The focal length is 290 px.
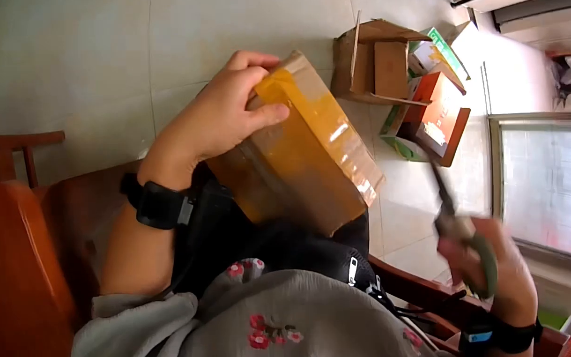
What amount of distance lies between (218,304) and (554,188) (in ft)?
5.181

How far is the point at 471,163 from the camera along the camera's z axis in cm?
139.7

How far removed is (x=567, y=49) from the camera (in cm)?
134.1

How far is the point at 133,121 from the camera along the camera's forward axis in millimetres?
787

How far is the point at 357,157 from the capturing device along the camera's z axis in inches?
12.42

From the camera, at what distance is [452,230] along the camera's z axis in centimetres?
22.7

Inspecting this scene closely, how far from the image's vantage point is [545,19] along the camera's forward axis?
3.652 feet

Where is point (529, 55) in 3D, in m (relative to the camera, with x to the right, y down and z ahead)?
(1.812, -0.974, 1.452)

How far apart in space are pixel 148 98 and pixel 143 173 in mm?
726

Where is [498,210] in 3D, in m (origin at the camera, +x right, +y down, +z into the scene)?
(1.253, 0.190, 1.363)

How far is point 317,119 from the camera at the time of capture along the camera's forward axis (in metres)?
0.294

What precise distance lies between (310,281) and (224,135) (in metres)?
0.179

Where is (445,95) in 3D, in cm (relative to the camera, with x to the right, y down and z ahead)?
(59.0, -31.8, 92.9)

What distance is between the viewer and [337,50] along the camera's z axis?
39.34 inches

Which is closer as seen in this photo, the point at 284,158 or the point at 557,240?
the point at 284,158

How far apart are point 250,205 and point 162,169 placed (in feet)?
0.734

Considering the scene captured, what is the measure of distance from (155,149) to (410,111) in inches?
37.67

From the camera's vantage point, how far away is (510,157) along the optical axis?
123.0 cm

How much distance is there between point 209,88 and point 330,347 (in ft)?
0.827
